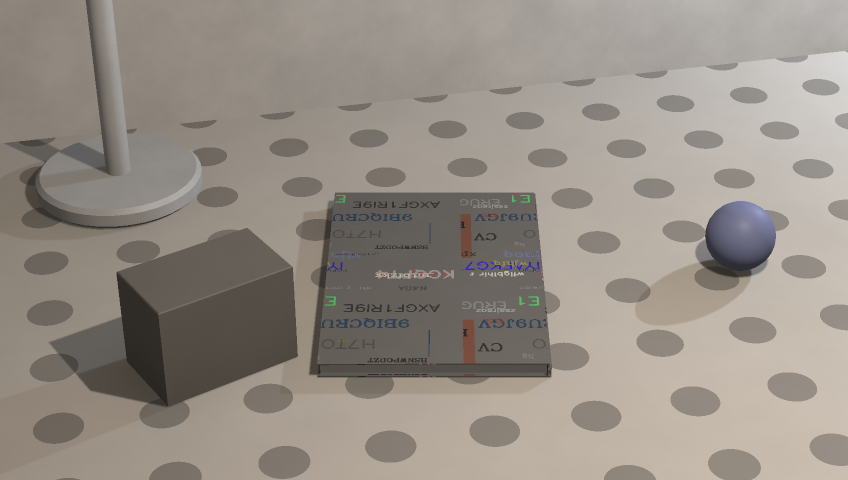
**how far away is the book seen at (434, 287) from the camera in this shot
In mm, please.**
1016 millimetres

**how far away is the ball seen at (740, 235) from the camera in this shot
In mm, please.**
1021 millimetres

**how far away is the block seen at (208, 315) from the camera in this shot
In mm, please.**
921 millimetres

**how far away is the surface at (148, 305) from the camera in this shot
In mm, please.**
909 millimetres

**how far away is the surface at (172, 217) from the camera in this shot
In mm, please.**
1107 millimetres

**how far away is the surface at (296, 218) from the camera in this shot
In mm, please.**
1105 millimetres

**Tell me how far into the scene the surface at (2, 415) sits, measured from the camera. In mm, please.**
928 millimetres

